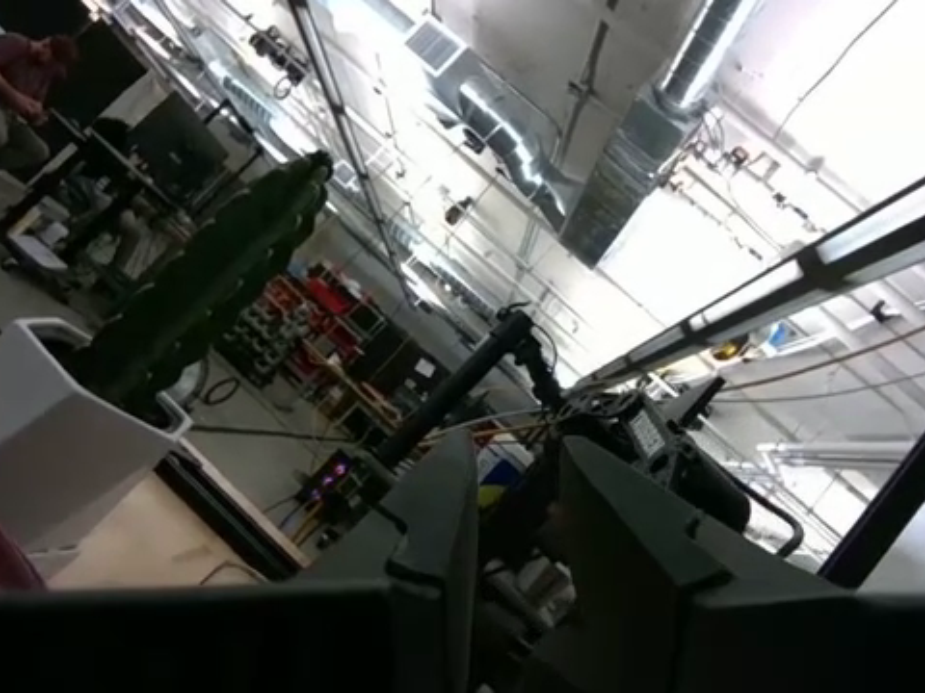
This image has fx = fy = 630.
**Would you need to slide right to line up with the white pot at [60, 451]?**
no

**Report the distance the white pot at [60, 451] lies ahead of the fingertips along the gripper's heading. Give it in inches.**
10.4

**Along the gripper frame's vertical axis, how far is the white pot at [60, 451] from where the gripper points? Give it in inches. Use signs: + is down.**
5.8

